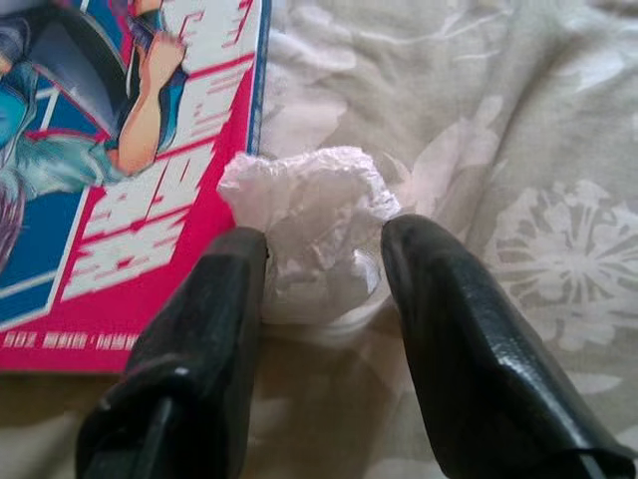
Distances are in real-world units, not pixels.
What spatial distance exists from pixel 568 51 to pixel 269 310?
0.148m

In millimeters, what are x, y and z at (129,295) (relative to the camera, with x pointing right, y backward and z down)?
(-51, -109, 16)

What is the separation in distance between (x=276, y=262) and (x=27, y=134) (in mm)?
96

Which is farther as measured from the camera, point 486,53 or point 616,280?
point 486,53

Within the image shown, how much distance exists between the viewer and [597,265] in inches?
4.48

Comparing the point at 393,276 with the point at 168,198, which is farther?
the point at 168,198

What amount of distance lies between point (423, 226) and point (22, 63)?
0.148 meters

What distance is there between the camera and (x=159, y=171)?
12.4 centimetres

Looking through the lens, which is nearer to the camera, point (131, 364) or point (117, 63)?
point (131, 364)

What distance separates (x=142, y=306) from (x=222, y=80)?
3.12 inches

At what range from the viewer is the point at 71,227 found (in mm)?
119

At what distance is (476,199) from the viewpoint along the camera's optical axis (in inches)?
4.84

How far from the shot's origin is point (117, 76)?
139mm

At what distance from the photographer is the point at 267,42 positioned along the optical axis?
0.150m

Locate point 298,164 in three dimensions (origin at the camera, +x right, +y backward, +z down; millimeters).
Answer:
(-5, -110, -20)

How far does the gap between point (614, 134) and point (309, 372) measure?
0.129 metres

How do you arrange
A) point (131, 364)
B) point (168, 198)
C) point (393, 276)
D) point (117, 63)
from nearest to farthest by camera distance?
point (131, 364) → point (393, 276) → point (168, 198) → point (117, 63)

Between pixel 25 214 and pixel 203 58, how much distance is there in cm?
7.6

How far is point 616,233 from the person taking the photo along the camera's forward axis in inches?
4.68

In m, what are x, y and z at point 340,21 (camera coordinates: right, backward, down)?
(0.009, -0.158, -0.085)

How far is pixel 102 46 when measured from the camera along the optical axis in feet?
0.471

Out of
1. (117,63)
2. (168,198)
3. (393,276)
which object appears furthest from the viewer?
(117,63)

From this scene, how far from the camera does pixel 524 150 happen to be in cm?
13.2
